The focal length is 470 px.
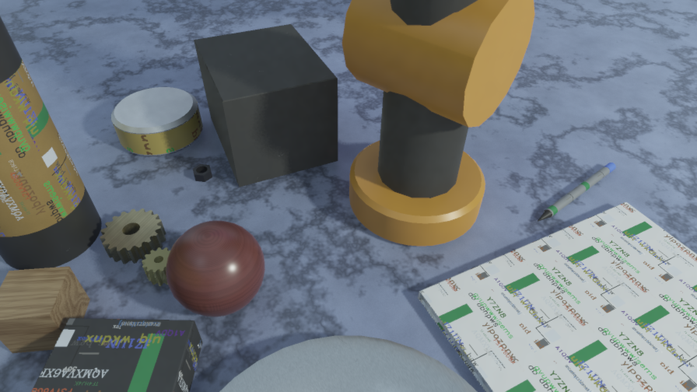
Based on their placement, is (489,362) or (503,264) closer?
(489,362)

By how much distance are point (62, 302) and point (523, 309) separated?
31.6cm

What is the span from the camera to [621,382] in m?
0.30

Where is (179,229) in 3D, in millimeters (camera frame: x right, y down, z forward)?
(-145, 28, 401)

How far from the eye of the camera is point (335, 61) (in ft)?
2.07

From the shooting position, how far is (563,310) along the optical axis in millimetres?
334

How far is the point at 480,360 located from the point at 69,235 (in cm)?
31.8

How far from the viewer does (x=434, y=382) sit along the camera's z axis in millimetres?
288

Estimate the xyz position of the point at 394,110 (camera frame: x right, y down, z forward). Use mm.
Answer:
(34, -62, 341)

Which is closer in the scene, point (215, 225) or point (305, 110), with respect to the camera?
point (215, 225)

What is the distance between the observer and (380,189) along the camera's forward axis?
0.39m

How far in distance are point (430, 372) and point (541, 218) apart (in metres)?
0.19

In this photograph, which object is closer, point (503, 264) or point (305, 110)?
point (503, 264)

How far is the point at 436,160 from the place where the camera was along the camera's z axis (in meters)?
0.35

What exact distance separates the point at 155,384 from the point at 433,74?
248 millimetres

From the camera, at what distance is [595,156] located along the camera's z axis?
48.3cm

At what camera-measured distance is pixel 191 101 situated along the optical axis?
48.5 centimetres
